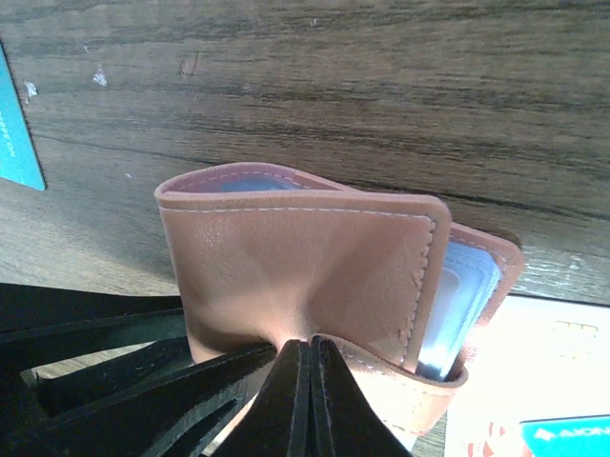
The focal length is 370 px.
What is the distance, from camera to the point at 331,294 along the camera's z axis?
0.086 m

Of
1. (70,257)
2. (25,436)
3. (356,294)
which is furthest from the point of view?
(70,257)

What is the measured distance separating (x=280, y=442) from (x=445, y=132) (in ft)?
0.218

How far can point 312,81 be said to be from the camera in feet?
0.277

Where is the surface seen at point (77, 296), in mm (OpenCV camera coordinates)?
(-57, 17, 94)

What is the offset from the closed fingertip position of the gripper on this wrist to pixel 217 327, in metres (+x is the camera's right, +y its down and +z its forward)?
(-0.025, -0.007, 0.008)

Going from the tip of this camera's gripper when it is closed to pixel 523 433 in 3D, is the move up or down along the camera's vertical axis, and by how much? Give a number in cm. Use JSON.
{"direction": "down", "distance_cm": 2.6}

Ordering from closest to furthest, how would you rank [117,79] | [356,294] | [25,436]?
[25,436]
[356,294]
[117,79]

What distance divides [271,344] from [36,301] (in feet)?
0.195

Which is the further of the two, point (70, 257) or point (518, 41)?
point (70, 257)

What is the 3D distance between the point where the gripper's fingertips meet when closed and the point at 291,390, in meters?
0.029

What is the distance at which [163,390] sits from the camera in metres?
0.081

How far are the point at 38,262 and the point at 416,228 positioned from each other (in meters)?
0.182

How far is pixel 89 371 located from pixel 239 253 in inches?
2.82

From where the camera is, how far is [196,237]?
0.276 ft

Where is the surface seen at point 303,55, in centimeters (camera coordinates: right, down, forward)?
(0.0, -3.9, 8.3)

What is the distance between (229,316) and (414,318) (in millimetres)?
48

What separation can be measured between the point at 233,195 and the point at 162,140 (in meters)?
0.045

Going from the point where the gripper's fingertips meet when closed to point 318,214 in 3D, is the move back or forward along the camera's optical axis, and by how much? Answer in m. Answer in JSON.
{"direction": "back", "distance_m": 0.018}

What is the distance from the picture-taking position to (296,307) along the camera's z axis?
0.304 feet

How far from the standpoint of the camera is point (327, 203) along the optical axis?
76mm

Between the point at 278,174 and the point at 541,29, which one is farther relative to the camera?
the point at 278,174

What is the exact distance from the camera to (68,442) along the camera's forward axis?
0.212 feet

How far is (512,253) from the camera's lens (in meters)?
0.084

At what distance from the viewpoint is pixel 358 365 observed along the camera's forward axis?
0.299ft

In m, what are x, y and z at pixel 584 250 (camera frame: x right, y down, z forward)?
(0.061, 0.005, 0.079)
